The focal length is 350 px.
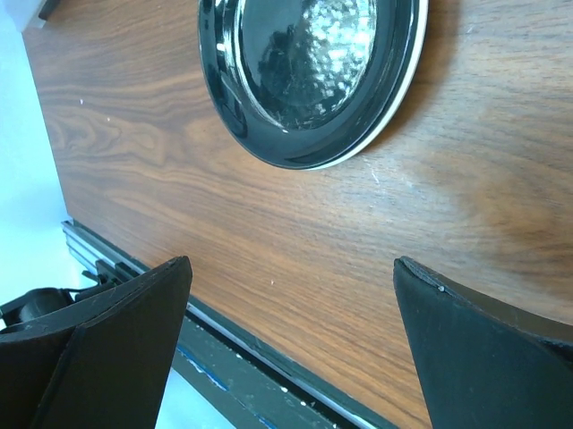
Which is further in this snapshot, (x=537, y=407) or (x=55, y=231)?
(x=55, y=231)

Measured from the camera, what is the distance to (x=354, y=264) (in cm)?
23.0

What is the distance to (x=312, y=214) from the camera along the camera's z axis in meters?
0.244

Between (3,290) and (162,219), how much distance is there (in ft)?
1.698

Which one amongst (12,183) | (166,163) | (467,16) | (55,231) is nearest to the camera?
(467,16)

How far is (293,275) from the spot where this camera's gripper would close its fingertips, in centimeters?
12.8

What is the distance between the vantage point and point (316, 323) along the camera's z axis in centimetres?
27.2

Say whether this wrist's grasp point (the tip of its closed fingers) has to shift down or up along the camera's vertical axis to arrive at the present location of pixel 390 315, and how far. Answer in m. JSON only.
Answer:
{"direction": "down", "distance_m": 0.043}

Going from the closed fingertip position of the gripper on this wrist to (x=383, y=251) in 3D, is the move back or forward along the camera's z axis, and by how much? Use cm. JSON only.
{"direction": "forward", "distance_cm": 6.2}

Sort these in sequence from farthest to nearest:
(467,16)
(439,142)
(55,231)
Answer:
(55,231), (439,142), (467,16)

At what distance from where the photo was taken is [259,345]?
0.344 meters

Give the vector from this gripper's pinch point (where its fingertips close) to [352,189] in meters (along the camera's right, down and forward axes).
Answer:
(0.037, -0.036, 0.065)

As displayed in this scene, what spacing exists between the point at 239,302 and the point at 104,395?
262 millimetres

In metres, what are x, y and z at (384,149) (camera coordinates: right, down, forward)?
(0.050, -0.039, 0.193)

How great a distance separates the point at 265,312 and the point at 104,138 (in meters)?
0.332

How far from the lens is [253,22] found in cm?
20.9

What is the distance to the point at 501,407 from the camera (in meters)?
0.072

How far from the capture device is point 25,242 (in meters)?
0.687

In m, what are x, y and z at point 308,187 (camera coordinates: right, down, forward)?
(0.010, -0.022, 0.239)

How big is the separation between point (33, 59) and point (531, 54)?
0.726 metres

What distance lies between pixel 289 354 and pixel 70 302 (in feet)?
1.179

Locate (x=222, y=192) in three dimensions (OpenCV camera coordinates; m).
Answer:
(-0.063, -0.024, 0.311)

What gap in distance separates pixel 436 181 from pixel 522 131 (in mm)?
43

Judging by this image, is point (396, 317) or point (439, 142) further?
point (396, 317)

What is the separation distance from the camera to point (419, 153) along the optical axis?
18.0cm

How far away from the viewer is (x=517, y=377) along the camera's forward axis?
0.066 m

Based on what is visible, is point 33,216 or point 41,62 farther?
point 33,216
